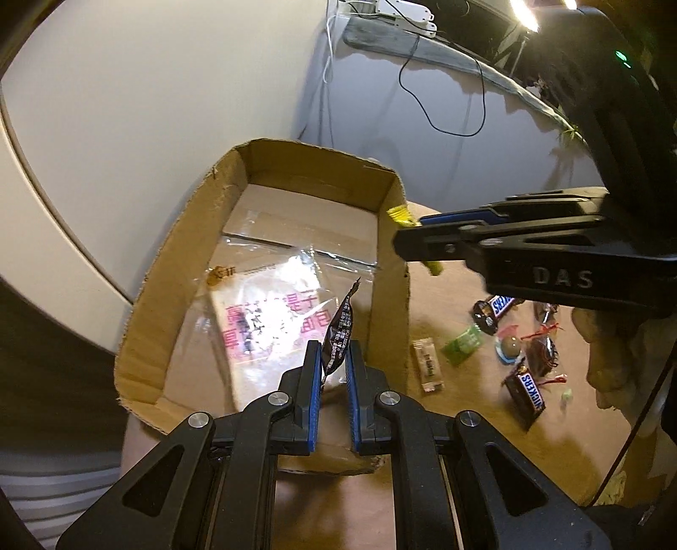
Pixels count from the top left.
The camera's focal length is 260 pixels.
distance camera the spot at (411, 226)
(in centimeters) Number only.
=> 13.6
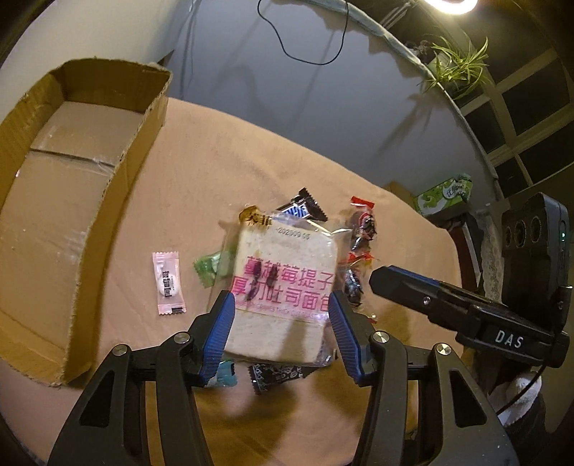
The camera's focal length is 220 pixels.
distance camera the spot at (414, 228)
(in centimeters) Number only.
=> 35.0
